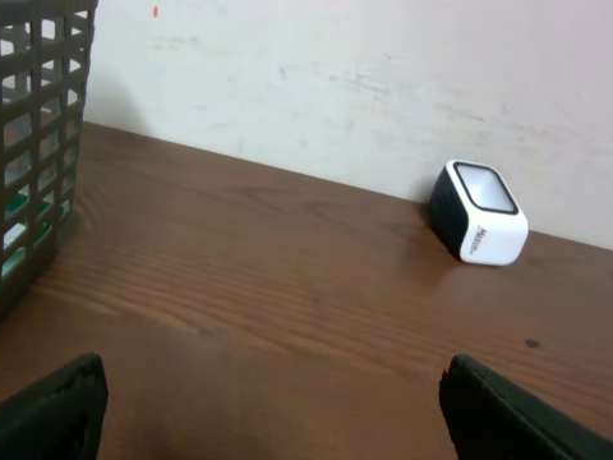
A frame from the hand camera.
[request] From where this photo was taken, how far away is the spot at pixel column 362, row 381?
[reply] 12.5 inches.
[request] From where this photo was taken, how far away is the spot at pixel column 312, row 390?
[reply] 11.7 inches.
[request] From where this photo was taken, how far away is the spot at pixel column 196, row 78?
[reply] 21.9 inches.
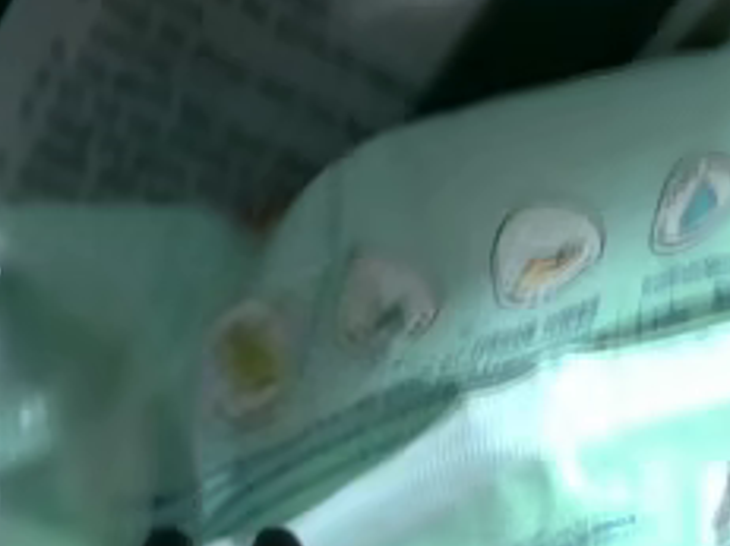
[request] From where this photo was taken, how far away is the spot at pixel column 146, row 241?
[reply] 4.8 inches.
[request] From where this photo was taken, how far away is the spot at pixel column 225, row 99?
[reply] 4.8 inches.
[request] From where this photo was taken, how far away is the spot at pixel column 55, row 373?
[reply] 4.8 inches.
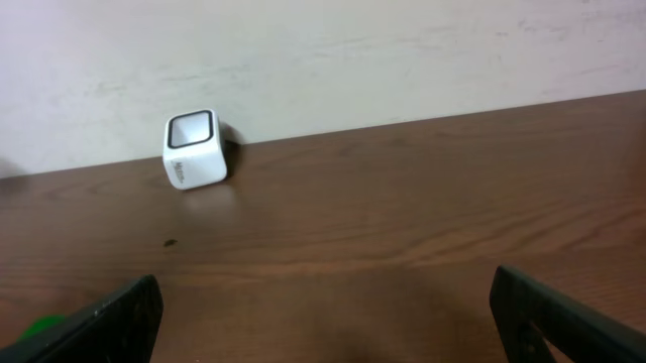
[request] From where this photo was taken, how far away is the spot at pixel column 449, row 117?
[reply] 23.1 inches.
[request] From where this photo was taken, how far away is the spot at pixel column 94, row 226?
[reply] 18.3 inches.
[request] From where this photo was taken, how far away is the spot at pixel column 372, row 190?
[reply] 17.0 inches.
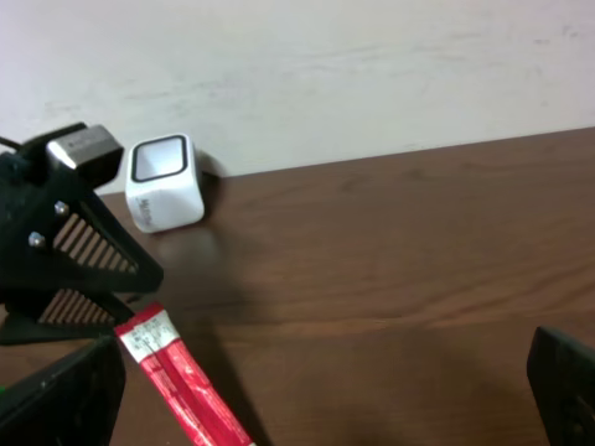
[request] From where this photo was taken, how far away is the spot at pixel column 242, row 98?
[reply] 22.5 inches.
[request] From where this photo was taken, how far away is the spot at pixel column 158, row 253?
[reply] 18.9 inches.
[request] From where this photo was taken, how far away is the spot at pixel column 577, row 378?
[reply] 2.8 inches.
